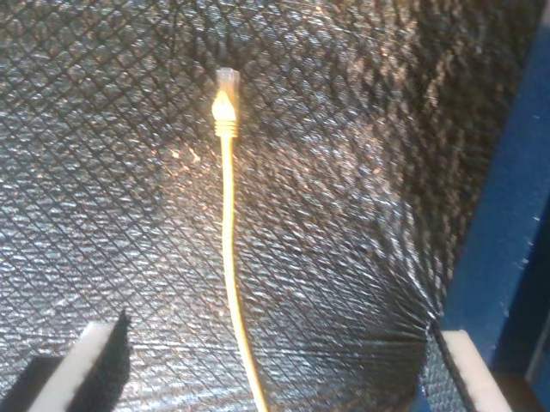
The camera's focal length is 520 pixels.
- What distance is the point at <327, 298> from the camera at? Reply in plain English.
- Roughly 34.7 centimeters from the viewpoint.
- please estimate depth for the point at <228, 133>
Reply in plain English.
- Depth: 30.6 centimeters.
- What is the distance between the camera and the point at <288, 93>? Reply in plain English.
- Looks like 30.3 centimeters.
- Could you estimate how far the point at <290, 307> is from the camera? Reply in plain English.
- I'd say 34.5 centimeters.
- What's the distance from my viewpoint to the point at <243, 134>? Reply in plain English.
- I'd estimate 30.8 centimeters.
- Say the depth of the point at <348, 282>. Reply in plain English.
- Somewhere near 34.7 centimeters.
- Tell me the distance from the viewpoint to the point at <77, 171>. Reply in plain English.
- Around 30.2 centimeters.
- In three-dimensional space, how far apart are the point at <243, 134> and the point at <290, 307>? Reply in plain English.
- About 11.9 centimeters.
